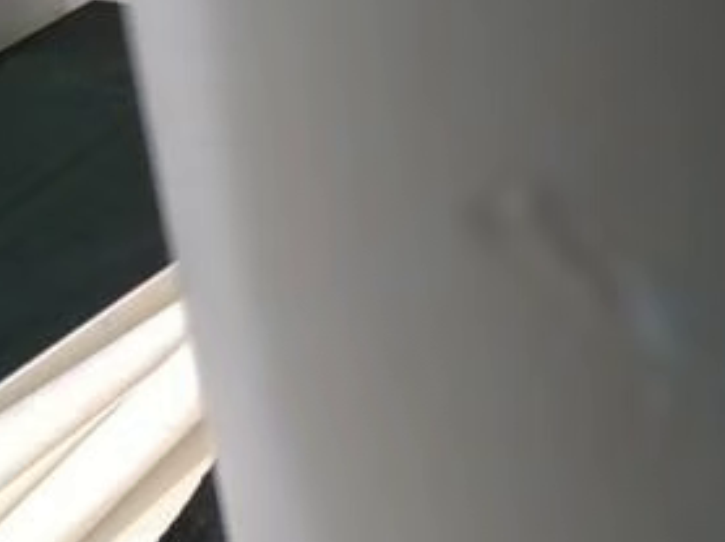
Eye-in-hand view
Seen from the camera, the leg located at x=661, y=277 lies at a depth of 5.1 centimeters.
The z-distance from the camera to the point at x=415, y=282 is 5.5 centimeters.
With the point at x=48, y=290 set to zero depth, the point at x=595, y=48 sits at -51.9 centimeters.
